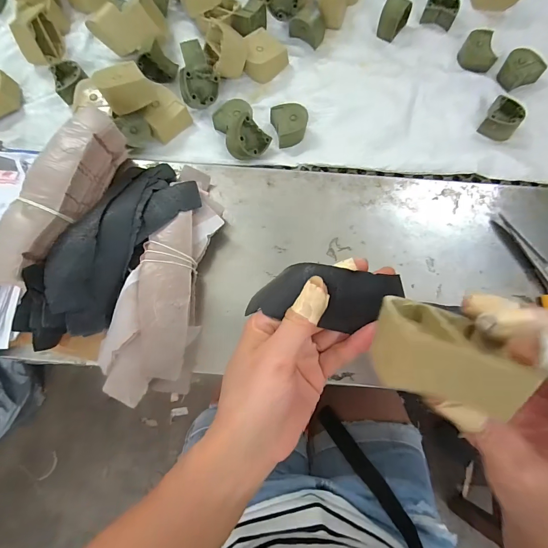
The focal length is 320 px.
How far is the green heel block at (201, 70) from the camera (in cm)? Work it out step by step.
Endpoints: (196, 39), (196, 109)
Physical span: about 8.9 cm
Apparent span = 109 - 39 = 70 px
Depth = focal length * physical span / apparent span = 320 * 8.9 / 70 = 40.7 cm
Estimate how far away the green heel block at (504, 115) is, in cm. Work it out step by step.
Endpoints: (514, 99), (491, 139)
Physical span: about 5.8 cm
Apparent span = sqrt((514 - 491)^2 + (139 - 99)^2) = 46 px
Depth = focal length * physical span / apparent span = 320 * 5.8 / 46 = 40.3 cm
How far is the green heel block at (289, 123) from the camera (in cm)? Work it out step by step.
Endpoints: (289, 103), (288, 147)
Physical span: about 5.5 cm
Apparent span = sqrt((289 - 288)^2 + (147 - 103)^2) = 44 px
Depth = focal length * physical span / apparent span = 320 * 5.5 / 44 = 40.0 cm
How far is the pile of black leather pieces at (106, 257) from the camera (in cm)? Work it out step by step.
Endpoints: (195, 181), (33, 348)
Physical span: about 22.9 cm
Apparent span = sqrt((195 - 33)^2 + (348 - 181)^2) = 233 px
Depth = focal length * physical span / apparent span = 320 * 22.9 / 233 = 31.5 cm
